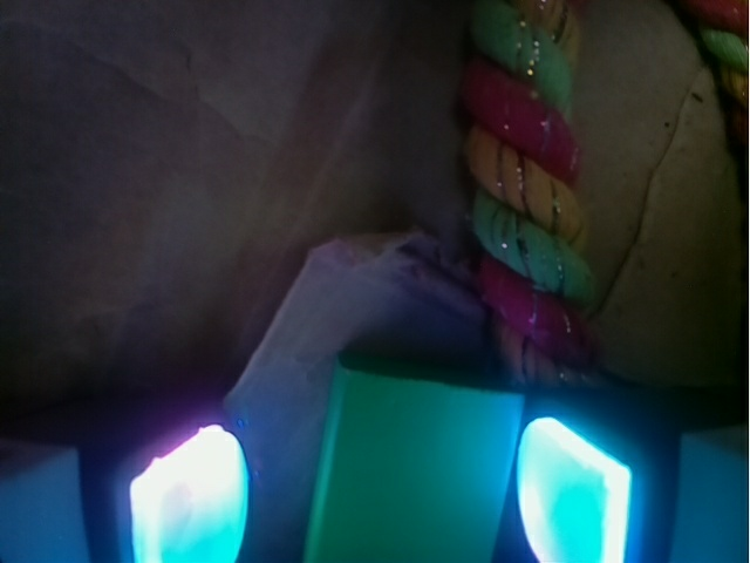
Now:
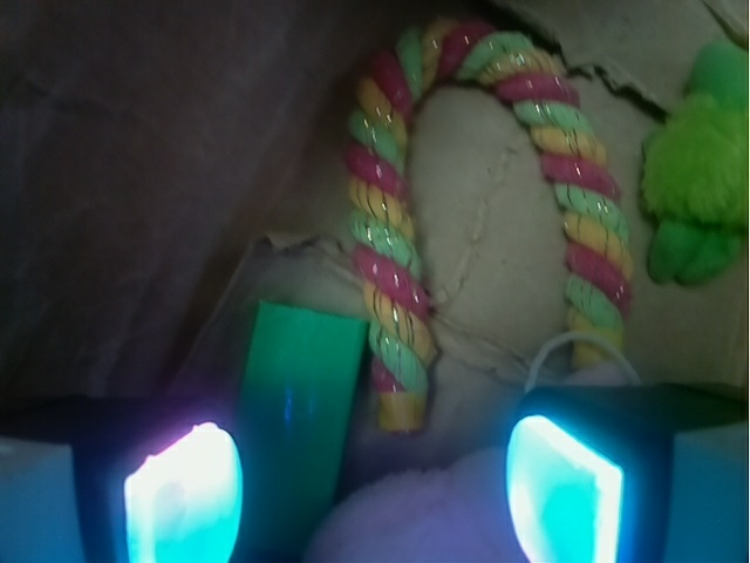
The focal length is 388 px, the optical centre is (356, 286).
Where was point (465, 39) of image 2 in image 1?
out of view
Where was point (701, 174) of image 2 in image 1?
out of view
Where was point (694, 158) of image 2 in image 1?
out of view
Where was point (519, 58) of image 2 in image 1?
out of view
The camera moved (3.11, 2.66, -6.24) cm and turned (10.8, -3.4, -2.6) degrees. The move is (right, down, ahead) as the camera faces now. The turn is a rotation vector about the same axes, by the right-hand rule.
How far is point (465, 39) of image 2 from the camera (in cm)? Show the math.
Same point in image 1: out of view, so can't triangulate
Estimated depth ≈ 14.8 cm
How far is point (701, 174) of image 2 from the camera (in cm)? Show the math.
Same point in image 1: out of view, so can't triangulate
Estimated depth ≈ 12.2 cm
